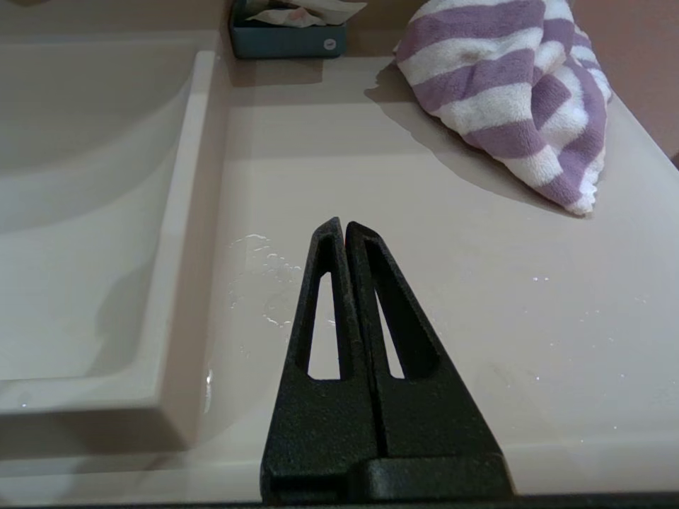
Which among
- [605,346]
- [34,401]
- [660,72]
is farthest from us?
[660,72]

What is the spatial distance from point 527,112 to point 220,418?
28.3 cm

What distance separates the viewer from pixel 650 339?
279mm

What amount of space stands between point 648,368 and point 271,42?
0.395m

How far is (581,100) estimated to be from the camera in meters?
0.351

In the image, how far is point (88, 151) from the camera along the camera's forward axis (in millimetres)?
397

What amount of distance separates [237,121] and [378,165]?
136 millimetres

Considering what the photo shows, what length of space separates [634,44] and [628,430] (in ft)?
1.430

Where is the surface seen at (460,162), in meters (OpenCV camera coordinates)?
(0.096, -0.074, 0.373)

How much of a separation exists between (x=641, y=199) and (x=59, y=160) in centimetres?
48.8

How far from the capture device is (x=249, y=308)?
28.7cm

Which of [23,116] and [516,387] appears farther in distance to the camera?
[23,116]

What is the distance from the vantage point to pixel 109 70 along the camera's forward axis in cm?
36.9

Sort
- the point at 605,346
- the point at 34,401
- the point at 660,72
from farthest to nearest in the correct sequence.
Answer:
the point at 660,72
the point at 605,346
the point at 34,401

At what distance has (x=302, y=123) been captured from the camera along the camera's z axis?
1.323ft

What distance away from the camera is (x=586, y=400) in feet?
0.832

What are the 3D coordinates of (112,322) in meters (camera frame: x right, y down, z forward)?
(-0.153, 0.045, 0.297)

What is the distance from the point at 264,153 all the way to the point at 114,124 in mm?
139

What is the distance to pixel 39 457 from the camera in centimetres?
22.7

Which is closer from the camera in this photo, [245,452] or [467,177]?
[245,452]

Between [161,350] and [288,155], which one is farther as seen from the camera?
[288,155]

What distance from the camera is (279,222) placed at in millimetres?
332

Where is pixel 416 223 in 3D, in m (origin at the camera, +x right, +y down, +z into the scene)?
(0.055, -0.022, 0.333)
